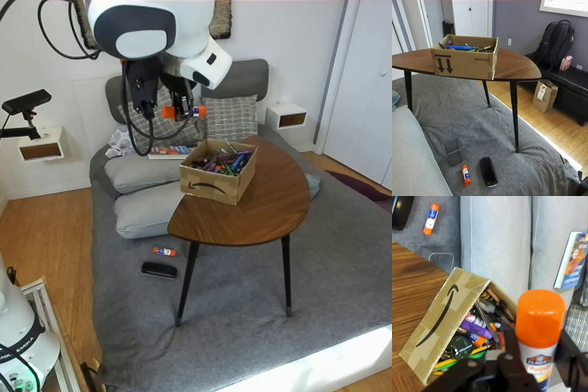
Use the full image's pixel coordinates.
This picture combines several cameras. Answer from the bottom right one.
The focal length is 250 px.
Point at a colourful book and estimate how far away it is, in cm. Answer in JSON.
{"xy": [574, 261], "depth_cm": 119.8}
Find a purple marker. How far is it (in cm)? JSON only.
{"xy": [474, 328], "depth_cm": 47.5}
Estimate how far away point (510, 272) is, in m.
1.060
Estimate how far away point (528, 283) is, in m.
1.227
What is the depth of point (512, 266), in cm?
105.0
